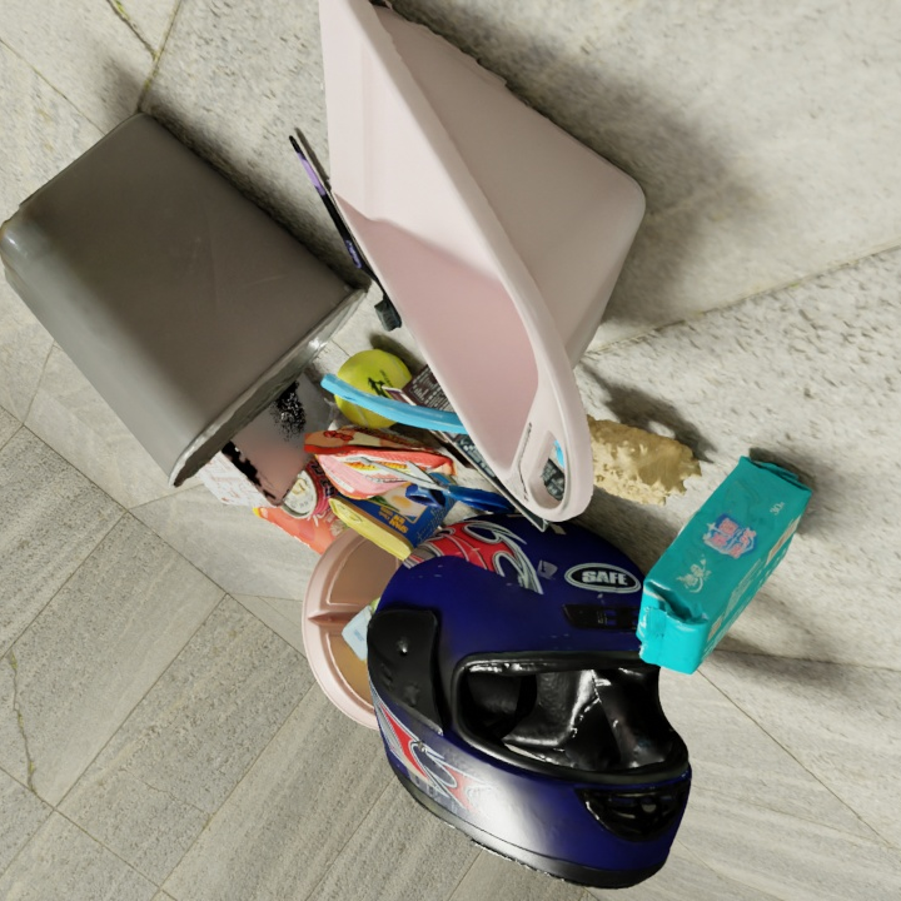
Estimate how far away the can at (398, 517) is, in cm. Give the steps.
Edge pixels: (329, 503), (453, 503)
Actual size parallel to the image plane ≈ 12.2 cm
Apparent size = 453 - 329 = 124 px
Focal length ≈ 1150 px
Distance from the camera = focal length · actual size / apparent size = 1150 · 12.2 / 124 = 113.1 cm
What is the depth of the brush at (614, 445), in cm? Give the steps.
Edge pixels: (324, 380), (684, 488)
Actual size parallel to the image plane ≈ 24.4 cm
Apparent size = √((684 - 324)² + (488 - 380)²) = 376 px
Distance from the camera = focal length · actual size / apparent size = 1150 · 24.4 / 376 = 74.6 cm
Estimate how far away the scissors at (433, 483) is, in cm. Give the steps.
Edge pixels: (376, 463), (514, 510)
Actual size parallel to the image plane ≈ 11.4 cm
Apparent size = √((514 - 376)² + (510 - 463)²) = 146 px
Distance from the camera = focal length · actual size / apparent size = 1150 · 11.4 / 146 = 89.8 cm
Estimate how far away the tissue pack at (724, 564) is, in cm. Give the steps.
Edge pixels: (789, 470), (642, 660)
Actual size parallel to the image plane ≈ 14.8 cm
Apparent size = √((789 - 642)² + (660 - 470)²) = 240 px
Distance from the camera = focal length · actual size / apparent size = 1150 · 14.8 / 240 = 70.9 cm
